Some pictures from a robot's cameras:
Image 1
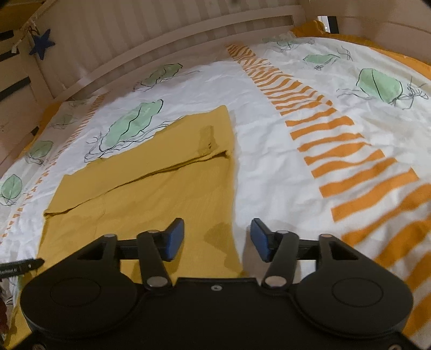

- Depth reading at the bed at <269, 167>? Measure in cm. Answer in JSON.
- {"estimate_cm": 22.6}
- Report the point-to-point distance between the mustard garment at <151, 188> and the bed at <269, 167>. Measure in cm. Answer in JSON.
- {"estimate_cm": 15.7}
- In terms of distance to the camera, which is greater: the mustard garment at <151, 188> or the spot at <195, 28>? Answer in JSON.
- {"estimate": "spot at <195, 28>"}
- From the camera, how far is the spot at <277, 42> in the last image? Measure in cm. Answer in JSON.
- {"estimate_cm": 71.2}
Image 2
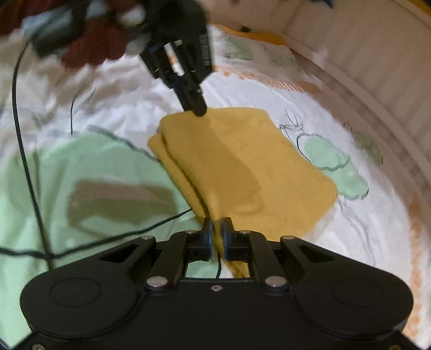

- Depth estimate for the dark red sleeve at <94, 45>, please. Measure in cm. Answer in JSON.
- {"estimate_cm": 10.8}
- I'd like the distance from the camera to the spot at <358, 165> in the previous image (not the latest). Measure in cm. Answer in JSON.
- {"estimate_cm": 17.8}
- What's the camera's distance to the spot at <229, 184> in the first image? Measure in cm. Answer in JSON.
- {"estimate_cm": 22.0}
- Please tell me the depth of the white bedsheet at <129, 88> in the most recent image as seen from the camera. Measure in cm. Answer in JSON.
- {"estimate_cm": 27.5}
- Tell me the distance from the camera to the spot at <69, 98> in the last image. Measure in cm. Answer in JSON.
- {"estimate_cm": 19.4}
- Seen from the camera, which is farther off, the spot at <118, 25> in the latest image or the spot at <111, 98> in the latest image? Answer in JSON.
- {"estimate": "spot at <111, 98> in the latest image"}
